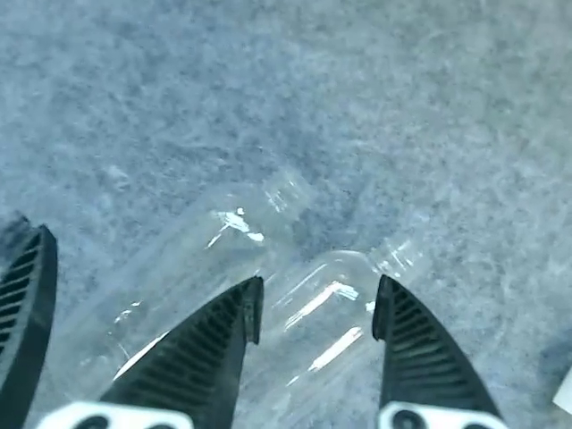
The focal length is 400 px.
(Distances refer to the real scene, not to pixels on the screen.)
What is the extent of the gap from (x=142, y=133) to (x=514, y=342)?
0.566 feet

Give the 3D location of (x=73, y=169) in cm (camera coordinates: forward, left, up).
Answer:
(17.4, 9.6, 1.9)

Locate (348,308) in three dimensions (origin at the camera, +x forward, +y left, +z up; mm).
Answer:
(164, -21, -38)

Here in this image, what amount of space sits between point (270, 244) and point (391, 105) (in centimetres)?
7.4

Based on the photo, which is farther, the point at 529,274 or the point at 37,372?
the point at 529,274

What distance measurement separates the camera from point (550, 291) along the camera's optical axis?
0.513 ft

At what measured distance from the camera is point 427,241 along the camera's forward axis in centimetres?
16.0

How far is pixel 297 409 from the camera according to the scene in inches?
6.56

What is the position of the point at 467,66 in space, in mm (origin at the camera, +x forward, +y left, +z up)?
(158, -67, 58)

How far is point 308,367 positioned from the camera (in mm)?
166

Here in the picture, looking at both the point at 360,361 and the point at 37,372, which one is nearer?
the point at 37,372

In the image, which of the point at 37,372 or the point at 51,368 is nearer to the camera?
the point at 37,372

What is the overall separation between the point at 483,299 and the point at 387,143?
0.072 metres

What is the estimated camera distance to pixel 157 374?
0.085m

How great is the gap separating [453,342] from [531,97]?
0.110 metres

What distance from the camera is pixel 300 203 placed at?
16.5 centimetres

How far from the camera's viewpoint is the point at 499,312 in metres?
0.158

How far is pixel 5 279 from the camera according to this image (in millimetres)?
118

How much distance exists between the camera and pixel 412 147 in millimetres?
160

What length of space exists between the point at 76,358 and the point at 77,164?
0.084m

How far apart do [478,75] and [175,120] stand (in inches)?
4.84
